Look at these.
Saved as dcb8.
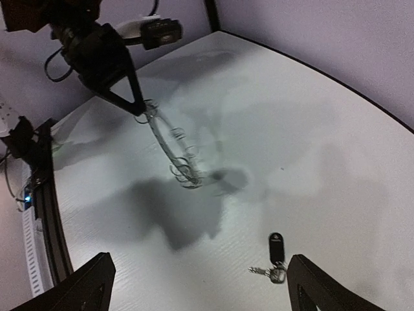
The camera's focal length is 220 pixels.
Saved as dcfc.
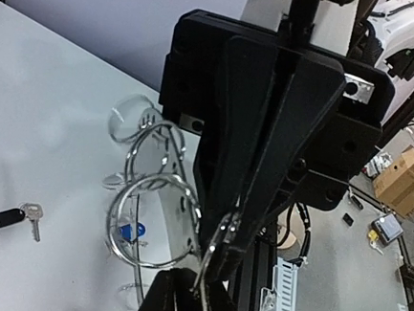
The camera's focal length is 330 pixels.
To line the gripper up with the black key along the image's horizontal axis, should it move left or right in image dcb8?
Right

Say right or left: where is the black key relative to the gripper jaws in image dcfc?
Left

